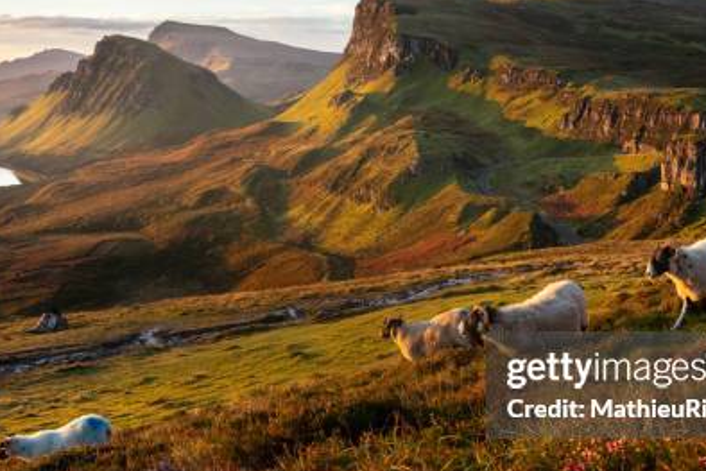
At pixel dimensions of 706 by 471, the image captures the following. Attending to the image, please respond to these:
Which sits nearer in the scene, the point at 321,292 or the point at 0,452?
the point at 0,452

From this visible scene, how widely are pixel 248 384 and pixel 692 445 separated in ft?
111

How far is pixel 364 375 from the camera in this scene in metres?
21.7

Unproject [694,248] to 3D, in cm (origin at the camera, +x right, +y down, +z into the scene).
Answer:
(964, 37, 1947)

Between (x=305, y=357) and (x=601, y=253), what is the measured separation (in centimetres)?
4688

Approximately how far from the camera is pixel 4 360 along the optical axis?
6820 cm

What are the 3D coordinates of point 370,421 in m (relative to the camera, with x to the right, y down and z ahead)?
(0.28, 3.02, 11.27)

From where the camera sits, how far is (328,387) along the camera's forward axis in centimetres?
1973

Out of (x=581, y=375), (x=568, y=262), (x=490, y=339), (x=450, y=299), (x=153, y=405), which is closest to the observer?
(x=581, y=375)

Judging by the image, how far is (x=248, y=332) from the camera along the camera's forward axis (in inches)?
2546

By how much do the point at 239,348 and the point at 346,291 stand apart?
26.8 meters

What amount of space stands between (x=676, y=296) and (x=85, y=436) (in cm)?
2198

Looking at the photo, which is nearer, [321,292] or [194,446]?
[194,446]

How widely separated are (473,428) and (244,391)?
28250 millimetres

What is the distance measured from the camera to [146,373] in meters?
51.5

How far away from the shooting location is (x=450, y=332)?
2370 centimetres

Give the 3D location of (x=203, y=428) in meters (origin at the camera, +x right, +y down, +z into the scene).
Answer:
(-3.11, 4.05, 14.73)

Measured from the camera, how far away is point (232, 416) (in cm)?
1470

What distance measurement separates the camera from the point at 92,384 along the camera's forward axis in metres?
51.6

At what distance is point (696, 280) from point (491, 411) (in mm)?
11256

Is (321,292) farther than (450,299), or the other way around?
(321,292)

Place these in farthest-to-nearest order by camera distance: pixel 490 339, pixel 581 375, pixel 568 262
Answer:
pixel 568 262
pixel 490 339
pixel 581 375

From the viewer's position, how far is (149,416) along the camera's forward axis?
35482 mm
